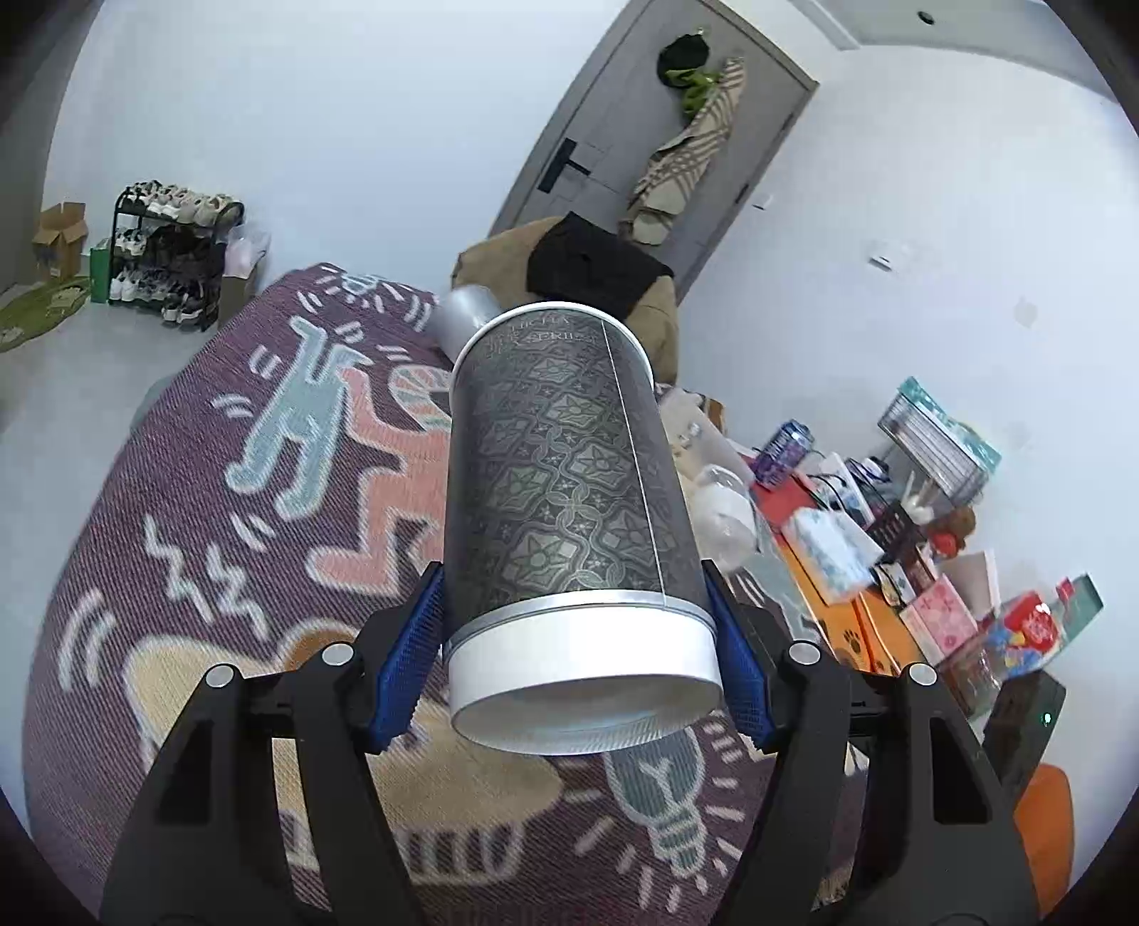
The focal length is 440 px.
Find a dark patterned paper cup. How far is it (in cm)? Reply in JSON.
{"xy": [579, 625], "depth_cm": 7.9}
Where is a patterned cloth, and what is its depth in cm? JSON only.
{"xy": [270, 506], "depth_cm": 23.2}
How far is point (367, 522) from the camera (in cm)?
26.6
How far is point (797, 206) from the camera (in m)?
1.308
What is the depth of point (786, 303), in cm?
131.7
